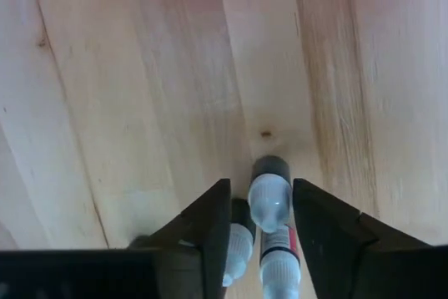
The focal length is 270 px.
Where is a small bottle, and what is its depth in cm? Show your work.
Location: (279, 260)
Edge pixels: (260, 261), (299, 261)
Apparent span = 299 − 260 = 39 px
True span ≈ 1.7 cm
Depth = focal length × true span / apparent span = 270 × 1.7 / 39 = 11.8 cm
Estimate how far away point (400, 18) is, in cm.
11.4
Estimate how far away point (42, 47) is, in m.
0.134
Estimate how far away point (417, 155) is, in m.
0.128
